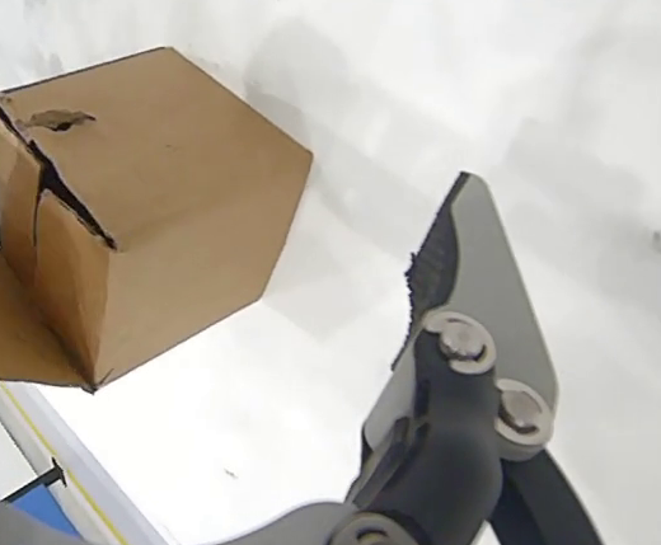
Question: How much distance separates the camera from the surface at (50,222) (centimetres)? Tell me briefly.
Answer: From the viewpoint of this photo, the surface at (50,222) is 17.4 cm away.

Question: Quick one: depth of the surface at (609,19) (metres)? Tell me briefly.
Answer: From the viewpoint of this photo, the surface at (609,19) is 0.136 m away.

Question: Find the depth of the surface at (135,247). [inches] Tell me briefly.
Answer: The range from the camera to the surface at (135,247) is 6.3 in.

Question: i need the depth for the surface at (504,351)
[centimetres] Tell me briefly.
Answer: The camera is separated from the surface at (504,351) by 9.7 cm.

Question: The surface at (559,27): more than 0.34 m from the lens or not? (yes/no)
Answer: No.

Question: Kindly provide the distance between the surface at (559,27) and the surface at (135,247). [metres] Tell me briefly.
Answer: The distance of the surface at (559,27) from the surface at (135,247) is about 0.113 m.

